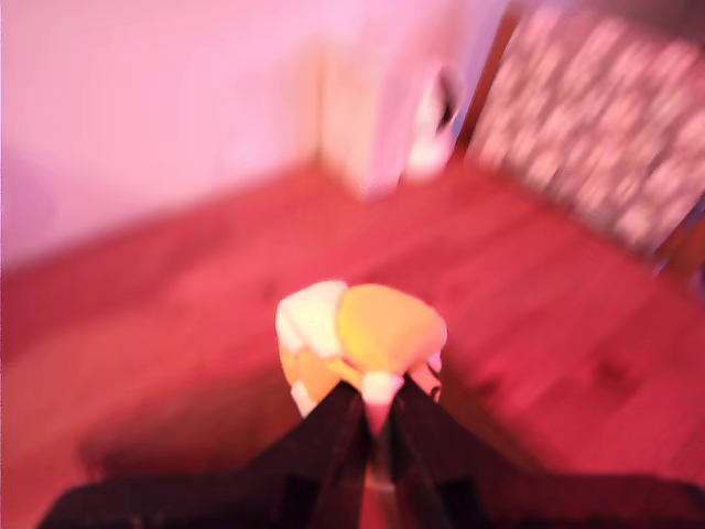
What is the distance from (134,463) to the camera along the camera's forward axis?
1.160ft

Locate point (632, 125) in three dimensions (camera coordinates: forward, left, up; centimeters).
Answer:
(52.3, -29.0, 15.1)

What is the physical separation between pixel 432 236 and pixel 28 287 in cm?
39.8

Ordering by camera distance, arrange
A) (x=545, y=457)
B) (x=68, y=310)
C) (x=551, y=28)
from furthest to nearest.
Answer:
1. (x=551, y=28)
2. (x=68, y=310)
3. (x=545, y=457)

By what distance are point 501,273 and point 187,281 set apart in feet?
1.017

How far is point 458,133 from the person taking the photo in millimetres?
708

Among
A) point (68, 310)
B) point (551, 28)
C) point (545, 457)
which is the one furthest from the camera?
point (551, 28)

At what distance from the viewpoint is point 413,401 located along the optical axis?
104mm

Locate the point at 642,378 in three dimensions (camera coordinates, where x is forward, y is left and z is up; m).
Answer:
(0.419, -0.241, -0.092)

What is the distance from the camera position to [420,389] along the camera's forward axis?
0.362ft

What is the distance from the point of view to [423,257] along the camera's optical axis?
51.8 centimetres

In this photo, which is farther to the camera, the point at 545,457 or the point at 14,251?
the point at 14,251

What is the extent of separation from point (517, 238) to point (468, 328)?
5.92 inches

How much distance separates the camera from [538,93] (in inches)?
23.38

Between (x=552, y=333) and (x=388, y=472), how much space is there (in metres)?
0.376

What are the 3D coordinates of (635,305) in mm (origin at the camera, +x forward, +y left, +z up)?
(479, -267, -35)

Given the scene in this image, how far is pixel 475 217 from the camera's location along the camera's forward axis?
0.570 metres

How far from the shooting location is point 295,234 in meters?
0.536

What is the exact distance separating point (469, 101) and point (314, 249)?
33.7 cm

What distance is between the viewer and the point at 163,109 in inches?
18.88

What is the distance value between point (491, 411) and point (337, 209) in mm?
284

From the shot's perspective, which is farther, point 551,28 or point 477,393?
point 551,28
